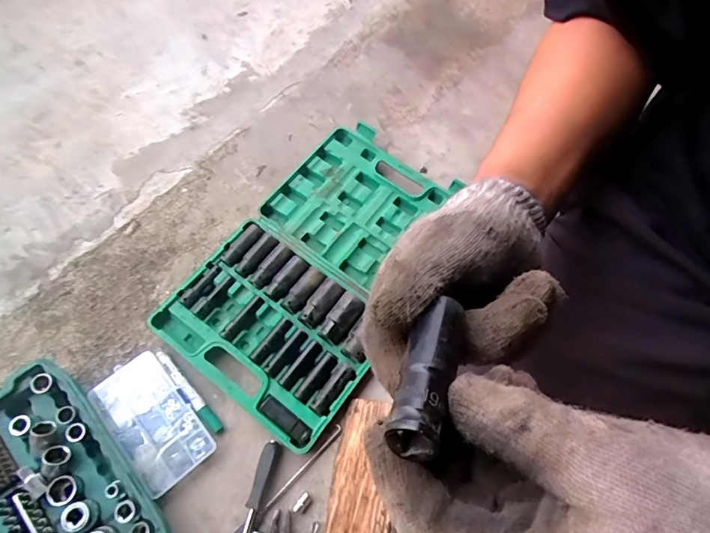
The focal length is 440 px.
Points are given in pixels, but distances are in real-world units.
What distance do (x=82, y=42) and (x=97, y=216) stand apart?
0.555 meters

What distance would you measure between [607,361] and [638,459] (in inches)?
8.06

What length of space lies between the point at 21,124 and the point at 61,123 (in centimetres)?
10.0

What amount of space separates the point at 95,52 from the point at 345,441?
1017 mm

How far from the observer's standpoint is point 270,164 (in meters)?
0.773

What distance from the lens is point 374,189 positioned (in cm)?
74.5

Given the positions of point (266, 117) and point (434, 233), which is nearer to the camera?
point (434, 233)

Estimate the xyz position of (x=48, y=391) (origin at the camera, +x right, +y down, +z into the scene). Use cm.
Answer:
(-40.4, 16.5, 57.5)

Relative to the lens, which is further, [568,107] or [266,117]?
[266,117]

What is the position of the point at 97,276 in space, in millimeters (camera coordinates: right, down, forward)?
(-408, 16, 692)

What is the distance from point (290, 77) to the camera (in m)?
0.871

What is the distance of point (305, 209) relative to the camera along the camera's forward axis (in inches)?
28.33

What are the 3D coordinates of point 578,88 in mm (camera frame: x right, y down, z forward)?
(159, -127, 311)

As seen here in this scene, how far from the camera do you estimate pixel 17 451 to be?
21.42 inches

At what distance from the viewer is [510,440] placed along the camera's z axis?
0.162 m

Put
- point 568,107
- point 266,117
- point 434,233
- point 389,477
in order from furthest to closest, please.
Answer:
point 266,117
point 568,107
point 434,233
point 389,477

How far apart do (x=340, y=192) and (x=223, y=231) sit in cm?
20.6

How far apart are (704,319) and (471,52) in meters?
0.787

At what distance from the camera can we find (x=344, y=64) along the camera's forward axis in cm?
88.9

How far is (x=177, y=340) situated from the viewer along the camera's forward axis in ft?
2.119

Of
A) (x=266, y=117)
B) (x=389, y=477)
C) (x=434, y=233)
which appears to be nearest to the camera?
(x=389, y=477)

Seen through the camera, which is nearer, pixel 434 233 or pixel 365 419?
pixel 434 233

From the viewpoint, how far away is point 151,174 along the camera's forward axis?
2.547 feet
